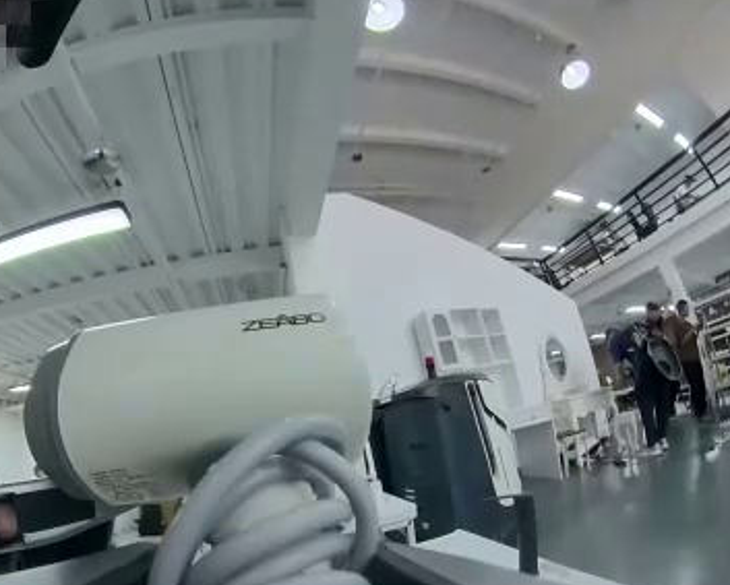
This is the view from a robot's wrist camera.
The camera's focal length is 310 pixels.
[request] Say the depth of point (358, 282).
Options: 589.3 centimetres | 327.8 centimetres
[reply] 327.8 centimetres
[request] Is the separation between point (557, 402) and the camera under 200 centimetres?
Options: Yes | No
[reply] No
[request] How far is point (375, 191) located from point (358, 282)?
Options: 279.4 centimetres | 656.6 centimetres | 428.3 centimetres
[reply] 428.3 centimetres
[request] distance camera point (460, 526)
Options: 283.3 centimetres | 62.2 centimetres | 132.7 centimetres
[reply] 132.7 centimetres
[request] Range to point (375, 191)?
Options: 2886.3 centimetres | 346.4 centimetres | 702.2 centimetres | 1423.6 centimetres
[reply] 702.2 centimetres
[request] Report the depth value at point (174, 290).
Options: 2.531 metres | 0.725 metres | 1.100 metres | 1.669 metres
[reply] 2.531 metres
